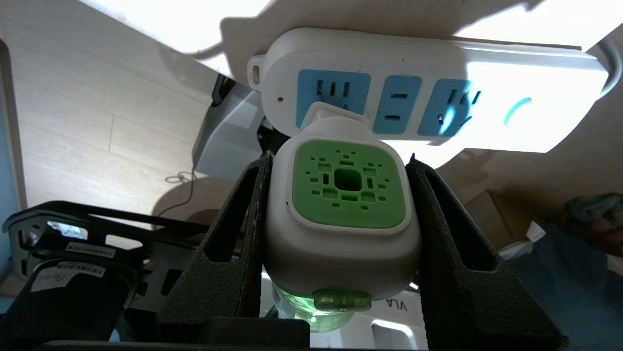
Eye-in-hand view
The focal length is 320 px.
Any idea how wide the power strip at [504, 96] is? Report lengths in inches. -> It measures about 2.4 inches.
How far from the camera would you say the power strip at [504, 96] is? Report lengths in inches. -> The depth is 7.0 inches.
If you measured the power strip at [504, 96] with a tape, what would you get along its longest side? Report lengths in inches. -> It measures roughly 8.1 inches.
